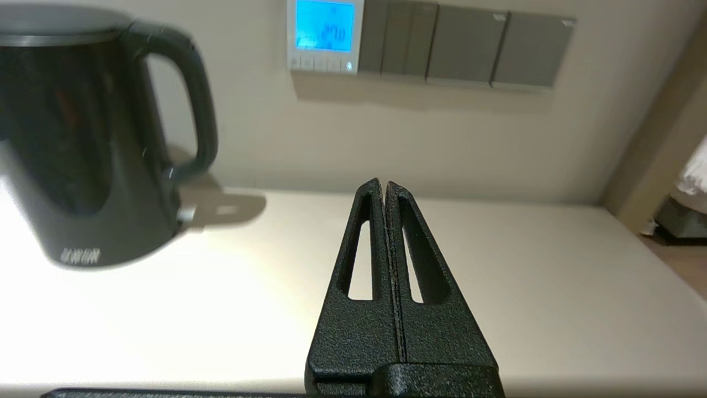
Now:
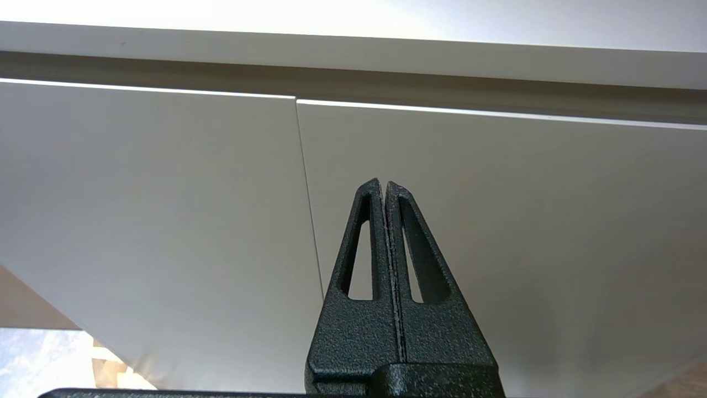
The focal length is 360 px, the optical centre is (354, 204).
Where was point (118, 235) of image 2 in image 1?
out of view
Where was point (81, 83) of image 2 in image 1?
out of view
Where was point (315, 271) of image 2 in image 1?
out of view
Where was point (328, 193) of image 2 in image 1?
out of view
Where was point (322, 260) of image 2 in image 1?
out of view
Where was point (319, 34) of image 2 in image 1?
[244, 381]
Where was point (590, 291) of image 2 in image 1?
out of view
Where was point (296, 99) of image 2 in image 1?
out of view
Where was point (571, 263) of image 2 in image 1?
out of view
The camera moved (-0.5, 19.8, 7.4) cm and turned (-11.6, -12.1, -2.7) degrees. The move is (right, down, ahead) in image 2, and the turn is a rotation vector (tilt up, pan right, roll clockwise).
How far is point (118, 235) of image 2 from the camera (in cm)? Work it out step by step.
Match in image 1: out of view, so can't triangulate
Depth by eye ~ 44.4 cm
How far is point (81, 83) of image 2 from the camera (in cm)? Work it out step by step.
Match in image 1: out of view, so can't triangulate
Depth by eye ~ 30.4 cm
